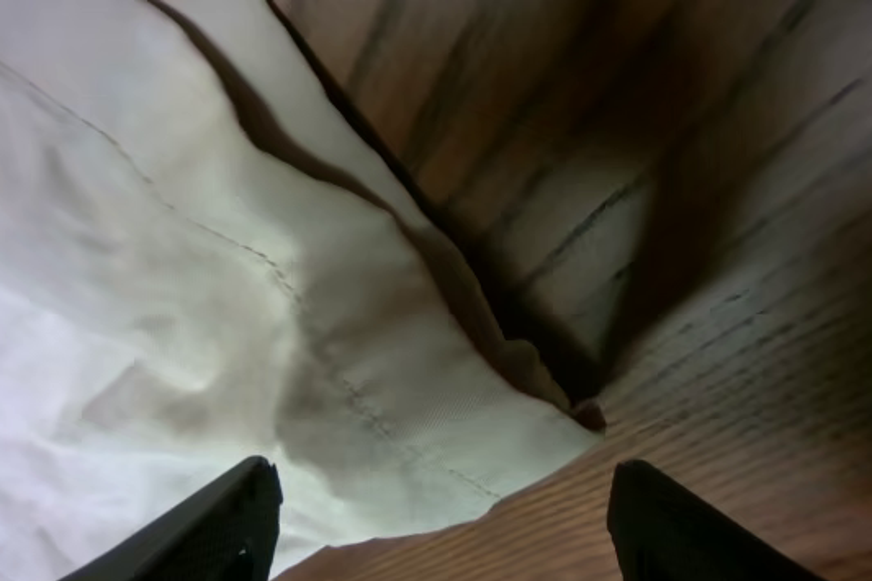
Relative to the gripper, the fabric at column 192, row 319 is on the left.
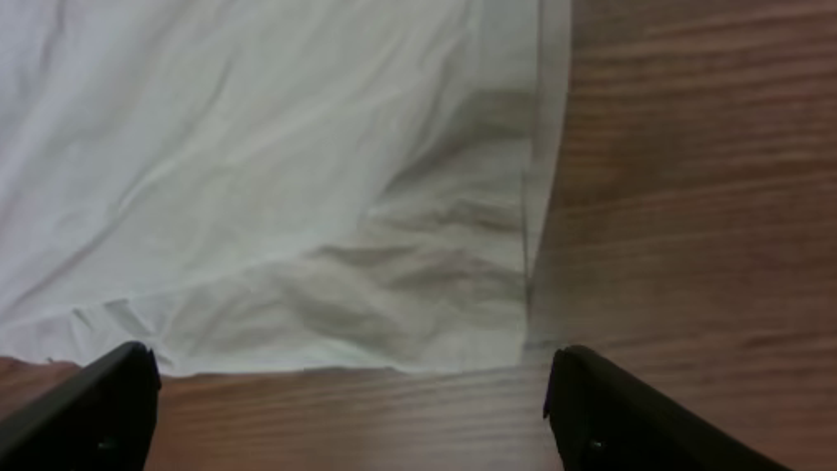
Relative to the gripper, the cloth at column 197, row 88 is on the left.
